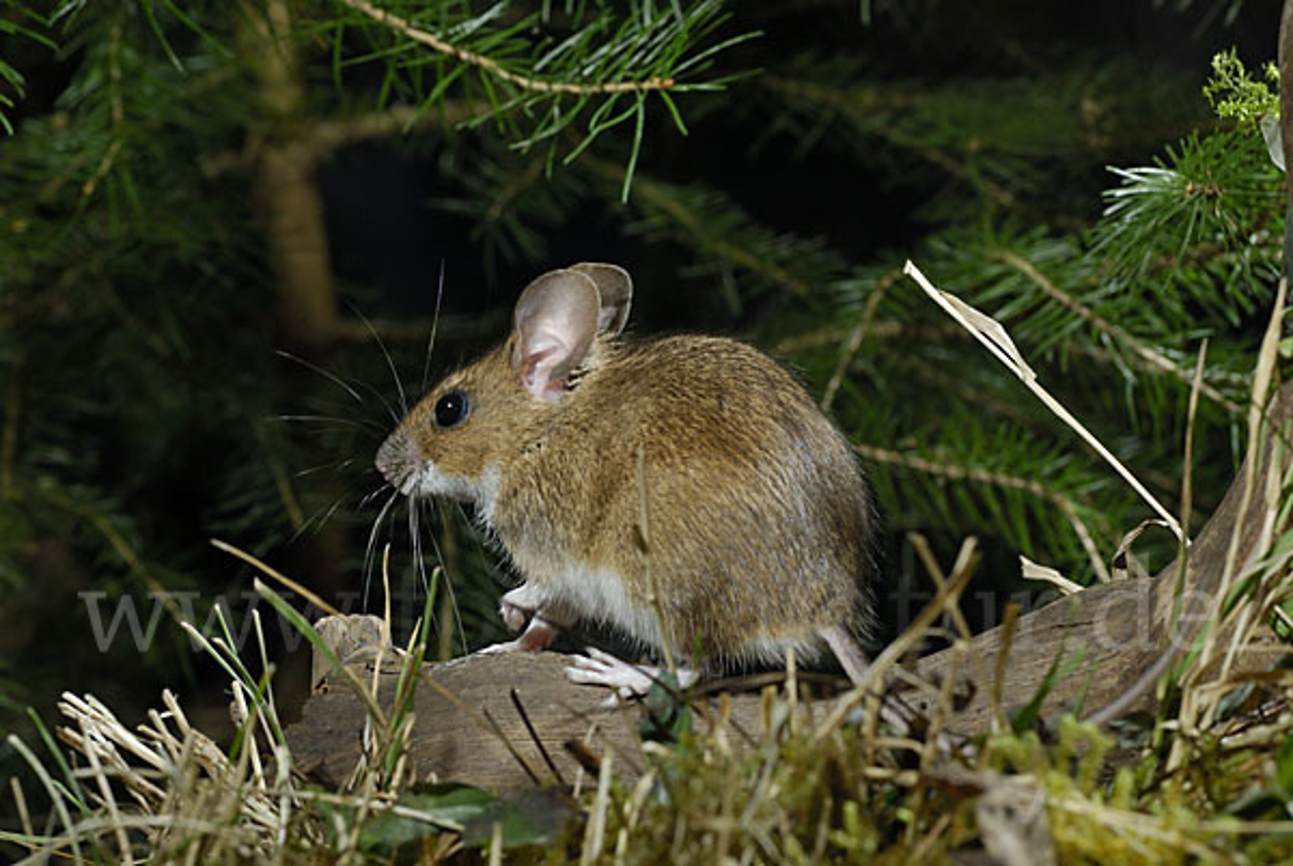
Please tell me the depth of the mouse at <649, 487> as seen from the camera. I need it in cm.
30.5 cm

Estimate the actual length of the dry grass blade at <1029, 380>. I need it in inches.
2.2 in

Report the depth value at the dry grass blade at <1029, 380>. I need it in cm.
28.3 cm

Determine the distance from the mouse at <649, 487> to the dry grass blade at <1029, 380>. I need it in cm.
6.1 cm

